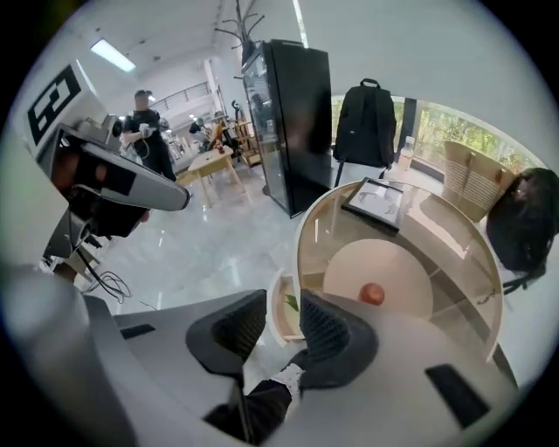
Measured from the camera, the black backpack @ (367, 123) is 0.549m away.
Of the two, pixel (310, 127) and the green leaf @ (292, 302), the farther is pixel (310, 127).
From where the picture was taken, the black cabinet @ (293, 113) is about 0.584m away.
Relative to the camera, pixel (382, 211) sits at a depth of 0.295m.
